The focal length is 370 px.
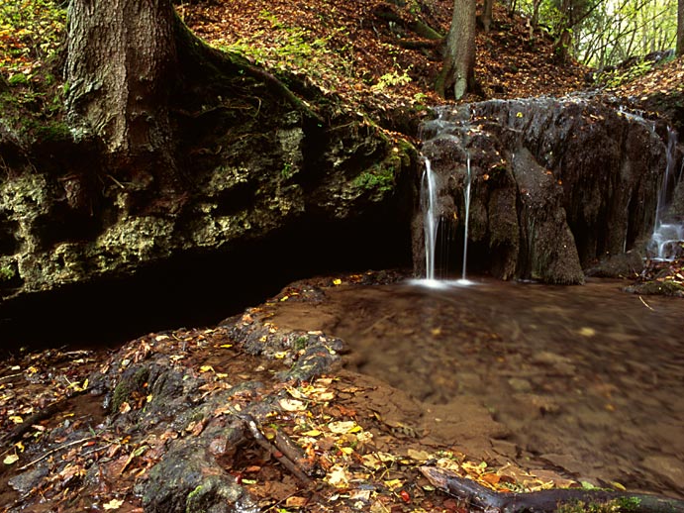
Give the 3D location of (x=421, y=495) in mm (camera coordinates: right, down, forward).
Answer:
(409, 1226, 1881)

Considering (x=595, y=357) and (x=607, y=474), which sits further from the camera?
(x=595, y=357)

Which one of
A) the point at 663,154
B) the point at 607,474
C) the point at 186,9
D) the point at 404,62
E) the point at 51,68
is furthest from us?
the point at 404,62

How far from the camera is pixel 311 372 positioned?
3325 mm

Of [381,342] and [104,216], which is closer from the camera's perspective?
[381,342]

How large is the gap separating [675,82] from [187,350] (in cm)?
1276

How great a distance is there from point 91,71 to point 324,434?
4.91m

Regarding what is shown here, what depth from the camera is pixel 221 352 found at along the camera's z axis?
4139 millimetres

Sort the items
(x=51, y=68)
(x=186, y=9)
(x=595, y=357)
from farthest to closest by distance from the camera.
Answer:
(x=186, y=9) → (x=51, y=68) → (x=595, y=357)

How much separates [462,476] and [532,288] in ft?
17.5

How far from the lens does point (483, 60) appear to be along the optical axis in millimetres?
14152

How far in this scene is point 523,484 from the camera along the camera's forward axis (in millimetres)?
1980

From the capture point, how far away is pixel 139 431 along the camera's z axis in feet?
9.89

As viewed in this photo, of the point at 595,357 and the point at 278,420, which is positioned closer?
the point at 278,420

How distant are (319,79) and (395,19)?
8.90 m

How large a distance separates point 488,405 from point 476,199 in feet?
16.0

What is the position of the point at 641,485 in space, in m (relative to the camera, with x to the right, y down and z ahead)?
(1.79, 1.37, 2.13)

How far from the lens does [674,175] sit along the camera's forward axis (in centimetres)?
794

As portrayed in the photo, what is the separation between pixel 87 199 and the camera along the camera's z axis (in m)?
5.02

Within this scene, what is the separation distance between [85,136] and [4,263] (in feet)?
6.74

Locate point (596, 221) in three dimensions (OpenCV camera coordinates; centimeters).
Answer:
(552, -76, 779)

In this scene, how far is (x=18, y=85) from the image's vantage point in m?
4.75

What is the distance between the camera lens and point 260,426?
2435 mm
